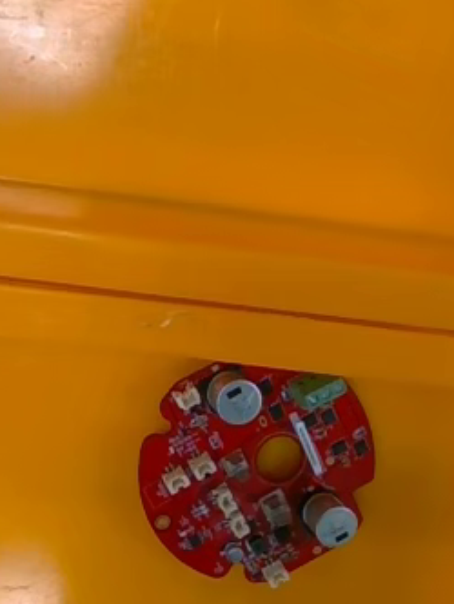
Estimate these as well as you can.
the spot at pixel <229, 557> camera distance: 26.4 cm
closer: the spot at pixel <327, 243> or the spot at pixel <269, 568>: the spot at pixel <327, 243>
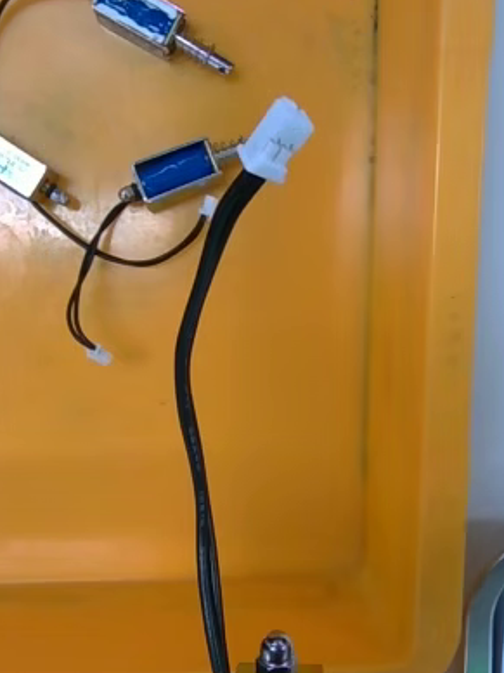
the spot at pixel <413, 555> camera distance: 22.3 cm
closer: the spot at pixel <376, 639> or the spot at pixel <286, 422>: the spot at pixel <376, 639>
